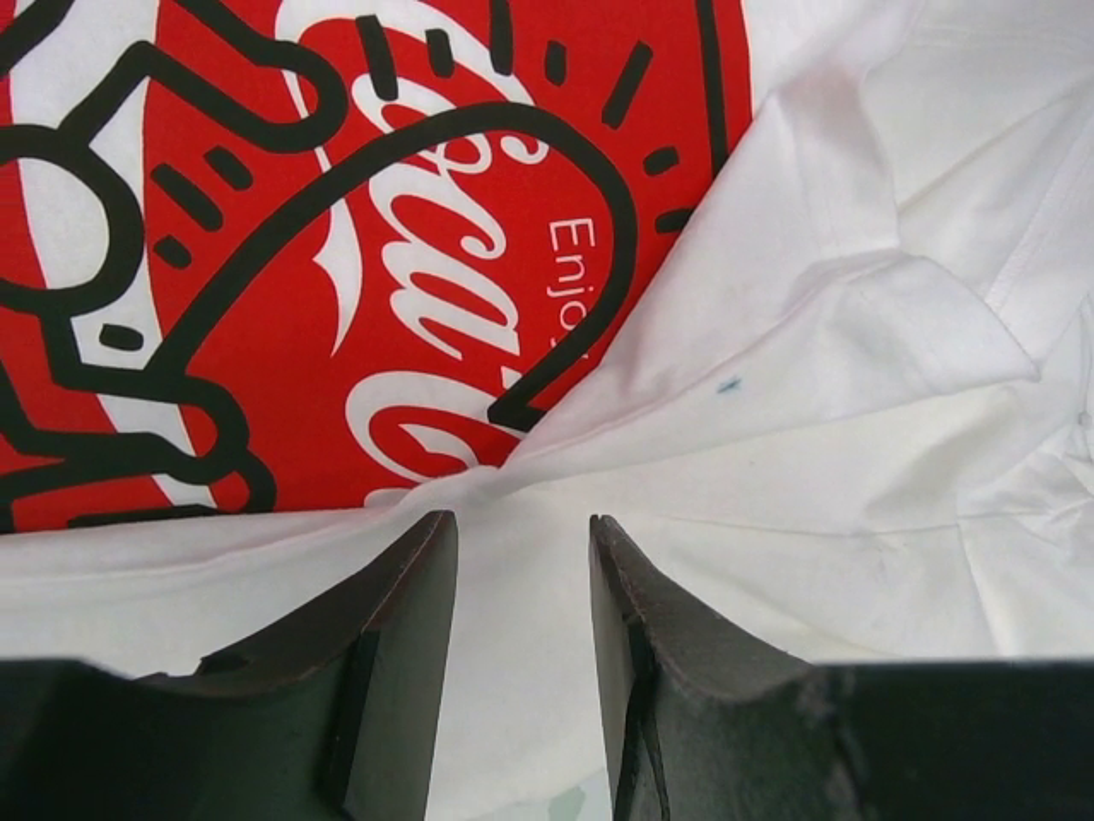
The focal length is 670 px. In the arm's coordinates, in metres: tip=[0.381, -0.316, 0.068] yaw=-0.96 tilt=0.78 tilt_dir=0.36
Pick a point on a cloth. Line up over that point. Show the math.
Cloth: pixel (833, 418)
Spot straight below the gripper: (488, 485)
Gap right in the image ~ 0.123 m
Gap up in the image ~ 0.017 m
Image right, in the arm's axes = (cos(yaw), sin(yaw)) = (cos(-0.96), sin(-0.96)) = (0.574, -0.819)
Image up, in the arm's axes = (-sin(yaw), cos(yaw)) = (0.819, 0.574)
Move = gap right * image right + gap up * image up = 0.123 * (0.574, -0.819) + 0.017 * (0.819, 0.574) = (0.085, -0.091) m
Goal = tip + move = (0.381, -0.316) + (0.085, -0.091) = (0.466, -0.407) m
Distance to move = sqrt(0.085**2 + (-0.091)**2) = 0.125 m
Lined up already (within 0.02 m)? 0.125 >= 0.02, so no
